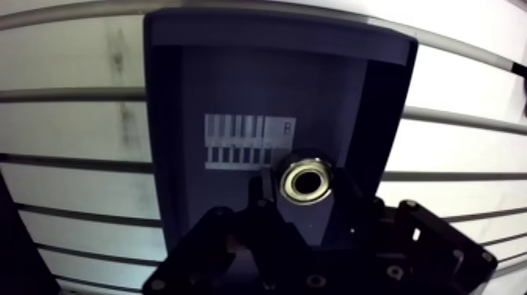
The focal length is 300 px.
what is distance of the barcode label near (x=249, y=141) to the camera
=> 17.2 cm
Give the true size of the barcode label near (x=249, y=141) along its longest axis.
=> 5.0 cm
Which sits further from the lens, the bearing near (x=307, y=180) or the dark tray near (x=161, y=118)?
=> the bearing
